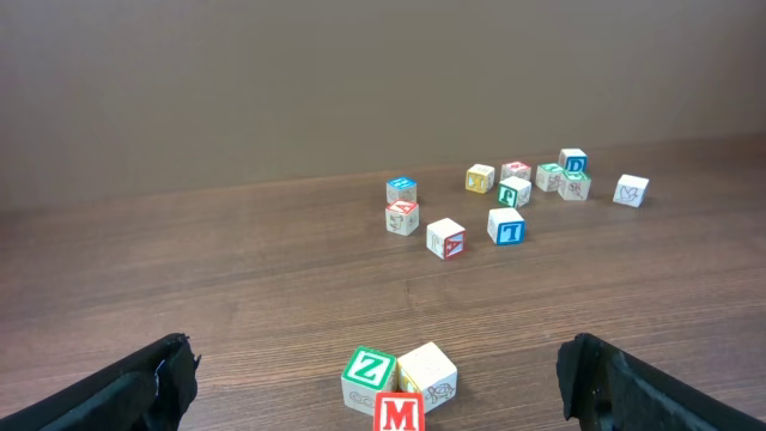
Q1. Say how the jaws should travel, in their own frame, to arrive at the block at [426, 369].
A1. right 1.1 inches, then down 5.3 inches, then forward 4.6 inches

